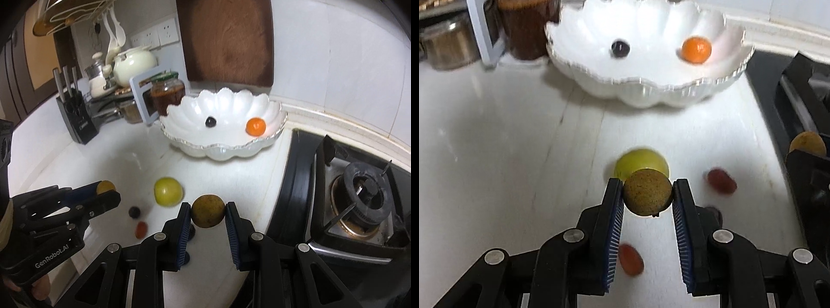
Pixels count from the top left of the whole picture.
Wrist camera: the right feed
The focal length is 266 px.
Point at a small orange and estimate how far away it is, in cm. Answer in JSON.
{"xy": [695, 50], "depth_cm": 37.7}
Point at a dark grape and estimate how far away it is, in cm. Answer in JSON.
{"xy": [620, 48], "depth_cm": 37.8}
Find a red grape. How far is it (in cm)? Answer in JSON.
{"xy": [721, 181], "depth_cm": 24.2}
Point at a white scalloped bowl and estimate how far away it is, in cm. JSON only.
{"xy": [651, 93], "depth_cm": 26.3}
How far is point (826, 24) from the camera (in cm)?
46.6
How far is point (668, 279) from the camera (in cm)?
18.3
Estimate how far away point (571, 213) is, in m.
0.220
